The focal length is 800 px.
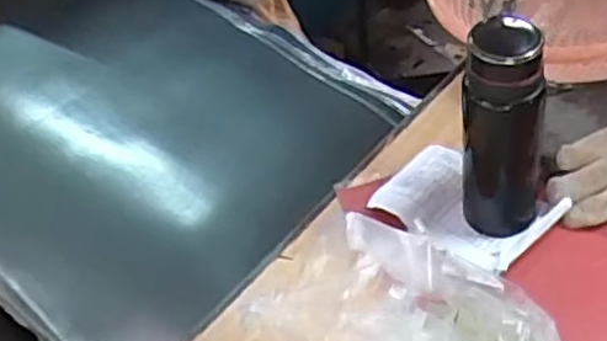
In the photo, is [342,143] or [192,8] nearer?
[342,143]

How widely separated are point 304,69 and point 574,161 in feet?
2.291

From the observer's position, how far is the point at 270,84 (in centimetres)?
136.3

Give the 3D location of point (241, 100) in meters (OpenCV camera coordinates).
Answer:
(-0.100, -0.117, 1.335)

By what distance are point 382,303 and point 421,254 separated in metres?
0.090

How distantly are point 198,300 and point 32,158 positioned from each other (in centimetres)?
46.1

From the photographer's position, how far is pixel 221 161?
1.231m

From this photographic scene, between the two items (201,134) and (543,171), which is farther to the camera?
(201,134)

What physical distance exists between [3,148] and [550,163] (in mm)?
986

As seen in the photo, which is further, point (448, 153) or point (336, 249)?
point (448, 153)

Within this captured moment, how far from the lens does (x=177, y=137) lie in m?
1.292

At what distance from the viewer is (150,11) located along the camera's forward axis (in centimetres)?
155.2

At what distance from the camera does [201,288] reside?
1120mm

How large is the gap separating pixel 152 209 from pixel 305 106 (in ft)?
0.947

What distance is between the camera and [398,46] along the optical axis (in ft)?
7.686

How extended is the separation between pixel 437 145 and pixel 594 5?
0.252 m

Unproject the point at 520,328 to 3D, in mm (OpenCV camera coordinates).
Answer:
(168, 122, 609)

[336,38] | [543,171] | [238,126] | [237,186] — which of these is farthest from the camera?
[336,38]

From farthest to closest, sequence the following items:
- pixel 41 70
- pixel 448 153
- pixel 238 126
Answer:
pixel 41 70 → pixel 238 126 → pixel 448 153

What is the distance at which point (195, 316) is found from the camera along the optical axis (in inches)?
43.36

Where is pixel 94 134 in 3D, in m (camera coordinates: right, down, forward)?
(-0.337, -0.060, 1.348)

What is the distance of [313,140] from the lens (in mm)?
1244

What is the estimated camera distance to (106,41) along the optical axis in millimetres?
1492
